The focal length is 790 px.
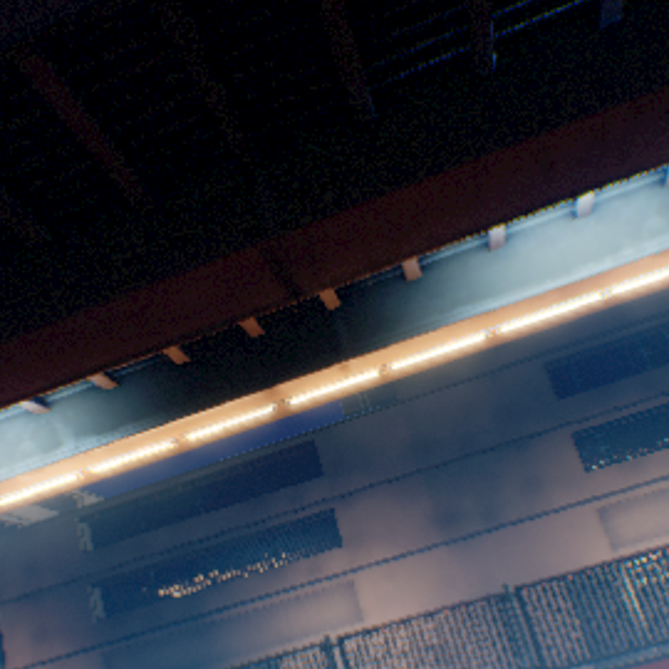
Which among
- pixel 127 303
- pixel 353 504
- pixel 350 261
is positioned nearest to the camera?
pixel 127 303

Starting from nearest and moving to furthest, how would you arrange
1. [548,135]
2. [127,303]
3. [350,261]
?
[548,135] → [127,303] → [350,261]

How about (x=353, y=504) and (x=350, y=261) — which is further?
(x=353, y=504)

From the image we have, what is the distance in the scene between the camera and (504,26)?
37.8ft

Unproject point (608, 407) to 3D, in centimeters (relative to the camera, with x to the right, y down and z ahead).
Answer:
(1037, 300, 3080)

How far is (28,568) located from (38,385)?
23667 mm

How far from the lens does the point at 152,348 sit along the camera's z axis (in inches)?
534

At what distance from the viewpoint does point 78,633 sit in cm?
3203

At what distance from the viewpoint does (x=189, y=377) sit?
17.2 metres

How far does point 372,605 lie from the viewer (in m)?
29.9

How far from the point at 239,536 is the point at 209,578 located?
8.38 ft

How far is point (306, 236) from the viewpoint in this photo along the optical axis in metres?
11.8

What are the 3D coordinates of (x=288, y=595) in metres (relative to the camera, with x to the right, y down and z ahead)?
(-1.88, 10.61, 30.75)

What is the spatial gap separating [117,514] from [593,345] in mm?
21521

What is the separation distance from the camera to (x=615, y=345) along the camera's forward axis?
32.4 metres

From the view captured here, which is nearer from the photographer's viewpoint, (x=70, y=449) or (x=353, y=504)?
(x=70, y=449)

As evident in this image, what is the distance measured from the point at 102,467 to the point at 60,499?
35304mm

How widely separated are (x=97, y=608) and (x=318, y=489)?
11018mm

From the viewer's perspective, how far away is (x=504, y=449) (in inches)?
1223

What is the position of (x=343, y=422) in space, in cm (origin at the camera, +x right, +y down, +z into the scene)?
(29, 384, 3285)

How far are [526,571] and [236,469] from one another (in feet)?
41.6

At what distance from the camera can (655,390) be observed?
30.7 m

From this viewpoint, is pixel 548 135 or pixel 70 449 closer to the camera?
pixel 548 135
